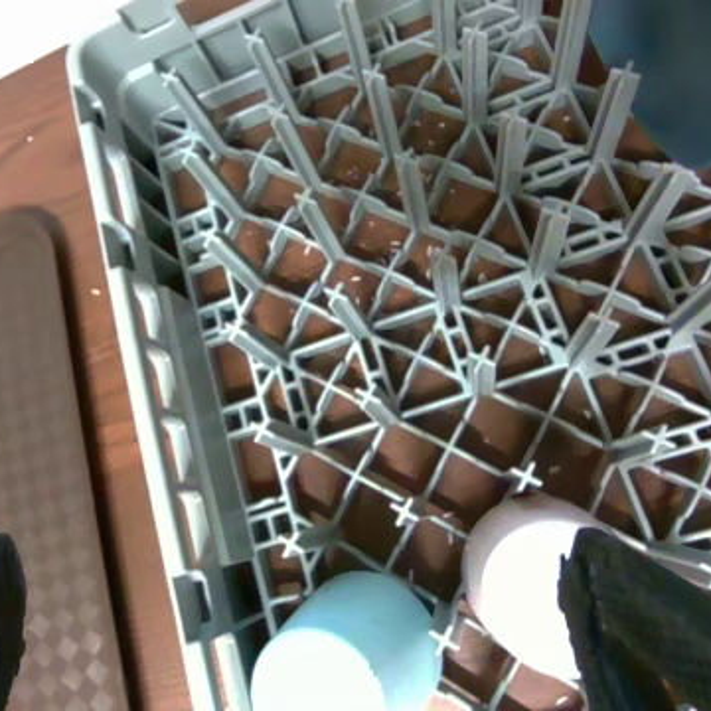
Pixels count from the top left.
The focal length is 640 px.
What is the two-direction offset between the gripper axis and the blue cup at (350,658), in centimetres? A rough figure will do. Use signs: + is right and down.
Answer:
(3, 15)
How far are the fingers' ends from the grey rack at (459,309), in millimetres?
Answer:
294
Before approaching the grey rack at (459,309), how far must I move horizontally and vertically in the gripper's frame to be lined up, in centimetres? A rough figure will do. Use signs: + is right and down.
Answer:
(10, 6)
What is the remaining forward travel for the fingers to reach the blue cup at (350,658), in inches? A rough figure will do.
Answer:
5
